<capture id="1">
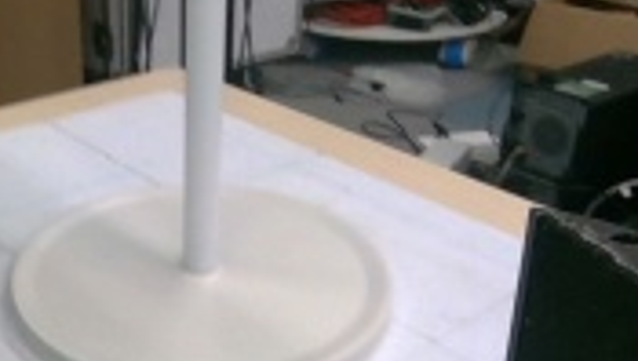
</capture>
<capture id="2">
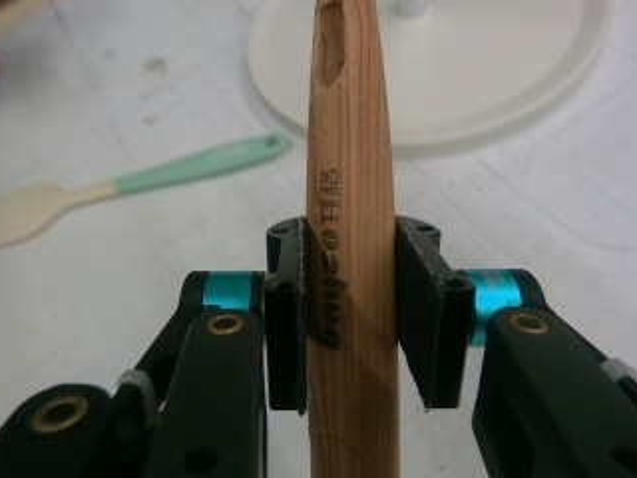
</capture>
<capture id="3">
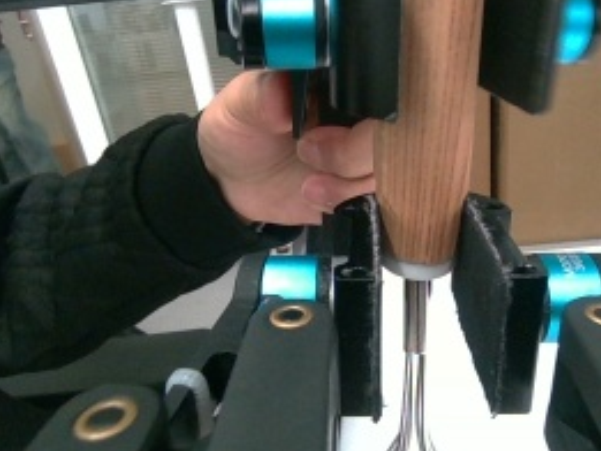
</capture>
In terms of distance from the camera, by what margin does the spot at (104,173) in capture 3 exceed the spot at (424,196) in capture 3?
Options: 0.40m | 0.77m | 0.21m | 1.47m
0.21m

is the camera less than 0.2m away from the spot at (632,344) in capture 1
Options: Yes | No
Yes

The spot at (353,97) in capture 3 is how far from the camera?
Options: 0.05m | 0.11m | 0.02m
0.11m

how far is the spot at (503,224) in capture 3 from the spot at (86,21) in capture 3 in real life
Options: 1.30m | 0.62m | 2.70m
2.70m

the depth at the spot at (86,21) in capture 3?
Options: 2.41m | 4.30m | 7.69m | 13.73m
2.41m

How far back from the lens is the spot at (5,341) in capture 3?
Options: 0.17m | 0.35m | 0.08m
0.35m

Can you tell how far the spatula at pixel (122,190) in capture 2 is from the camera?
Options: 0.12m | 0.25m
0.25m

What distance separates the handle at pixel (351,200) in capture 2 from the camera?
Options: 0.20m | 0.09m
0.09m

